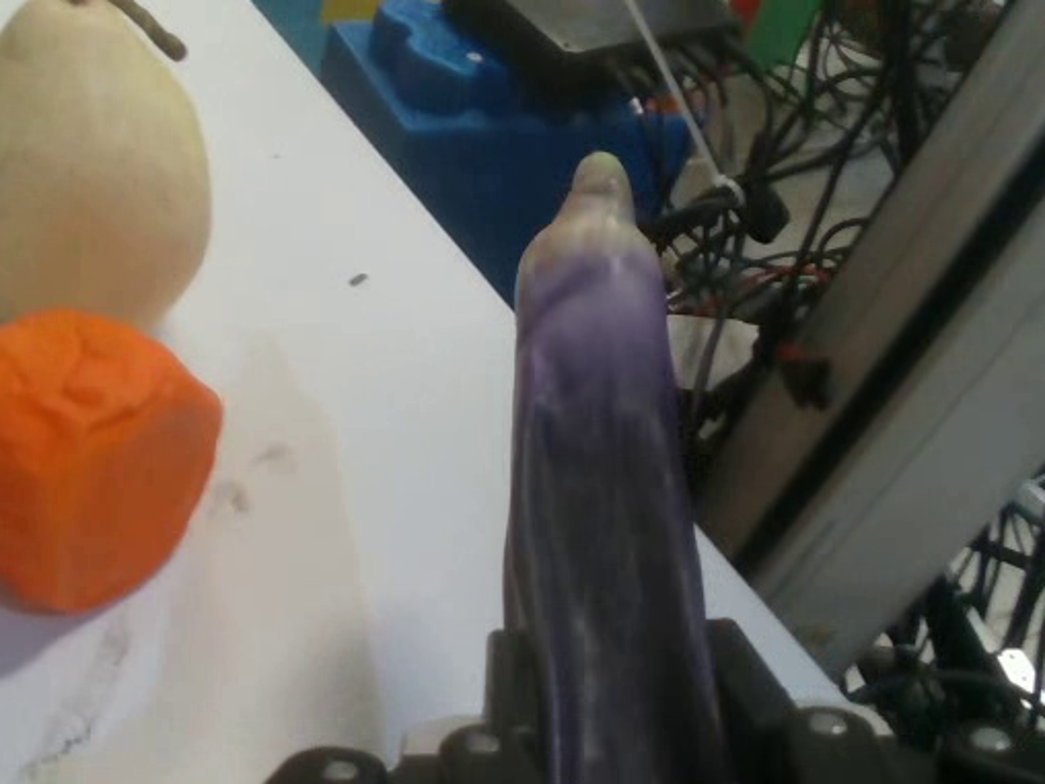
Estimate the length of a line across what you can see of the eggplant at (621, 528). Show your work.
Actual size ≈ 2.6 cm
Opposite edges: (508, 548), (690, 516)
Size in the image = √((690 − 508)² + (548 − 516)²) = 185 px
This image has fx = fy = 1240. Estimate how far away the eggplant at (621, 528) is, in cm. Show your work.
Depth = focal length × actual size / size in the image = 1240 × 2.6 / 185 = 17.4 cm
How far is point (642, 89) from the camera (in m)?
0.986
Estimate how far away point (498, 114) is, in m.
0.998
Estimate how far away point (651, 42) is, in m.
0.971
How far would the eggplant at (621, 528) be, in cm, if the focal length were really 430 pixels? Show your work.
Depth = focal length × actual size / size in the image = 430 × 2.6 / 185 = 6.0 cm
